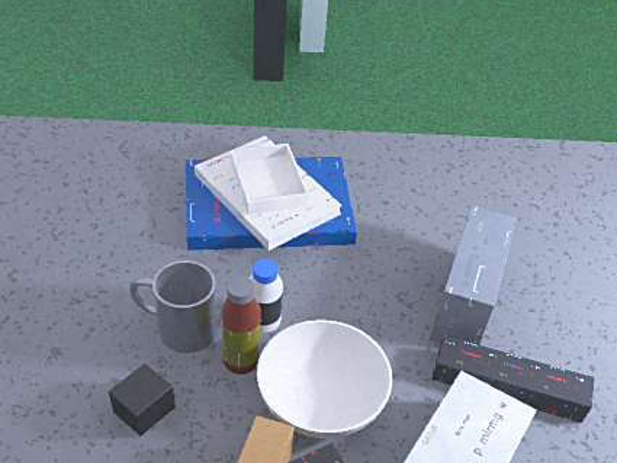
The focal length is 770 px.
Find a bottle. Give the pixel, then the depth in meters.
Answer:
[267,293], 0.922 meters

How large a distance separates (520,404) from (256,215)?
1.422ft

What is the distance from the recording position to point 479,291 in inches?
36.05

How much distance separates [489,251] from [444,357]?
148 mm

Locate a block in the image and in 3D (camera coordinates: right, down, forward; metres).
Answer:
(142, 399), at (-0.183, 0.187, 0.837)

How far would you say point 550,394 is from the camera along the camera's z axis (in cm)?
89.1

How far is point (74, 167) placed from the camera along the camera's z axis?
116.9 cm

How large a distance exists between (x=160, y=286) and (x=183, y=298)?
0.054 m

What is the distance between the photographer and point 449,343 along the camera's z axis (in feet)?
3.064

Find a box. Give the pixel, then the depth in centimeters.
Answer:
[517,378], 90.4 centimeters

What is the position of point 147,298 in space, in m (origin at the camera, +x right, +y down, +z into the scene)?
(-0.211, 0.088, 1.000)

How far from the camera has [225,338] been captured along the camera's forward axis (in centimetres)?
88.6

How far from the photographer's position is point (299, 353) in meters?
0.929

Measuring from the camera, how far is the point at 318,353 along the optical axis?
0.935 m

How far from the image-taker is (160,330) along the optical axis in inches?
36.88

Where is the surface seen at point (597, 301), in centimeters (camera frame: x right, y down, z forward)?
(39.4, 9.6, 104.8)
